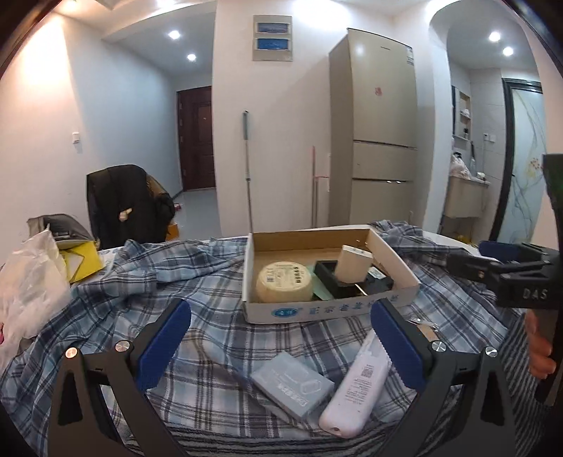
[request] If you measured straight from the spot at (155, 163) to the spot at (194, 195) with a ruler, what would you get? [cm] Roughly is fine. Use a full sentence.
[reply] The Euclidean distance from the spot at (155, 163) to the spot at (194, 195) measures 108 centimeters.
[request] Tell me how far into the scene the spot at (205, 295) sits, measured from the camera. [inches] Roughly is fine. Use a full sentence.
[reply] The spot at (205, 295) lies at roughly 12 inches from the camera.
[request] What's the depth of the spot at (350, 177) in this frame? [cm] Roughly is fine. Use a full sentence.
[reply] Looking through the camera, the spot at (350, 177) is about 133 centimeters away.
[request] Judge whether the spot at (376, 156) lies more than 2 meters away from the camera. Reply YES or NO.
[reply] NO
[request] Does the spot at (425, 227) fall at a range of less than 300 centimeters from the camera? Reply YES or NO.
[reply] YES
